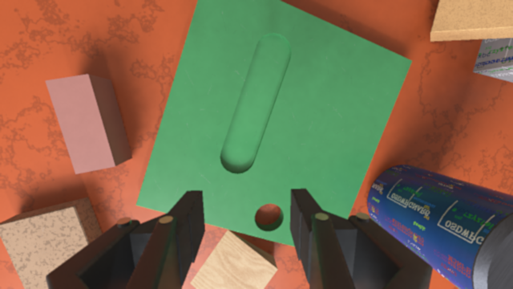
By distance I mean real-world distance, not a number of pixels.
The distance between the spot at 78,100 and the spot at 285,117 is 15.8 cm.
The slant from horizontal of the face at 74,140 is 0 deg.
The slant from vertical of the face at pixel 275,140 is 90 deg.
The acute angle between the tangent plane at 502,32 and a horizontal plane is 90 deg.
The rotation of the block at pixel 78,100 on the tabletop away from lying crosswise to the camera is 80 deg.
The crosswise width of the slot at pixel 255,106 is 3.1 cm.
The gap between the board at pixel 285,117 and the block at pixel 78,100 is 1.7 cm.
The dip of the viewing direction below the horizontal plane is 79 deg.
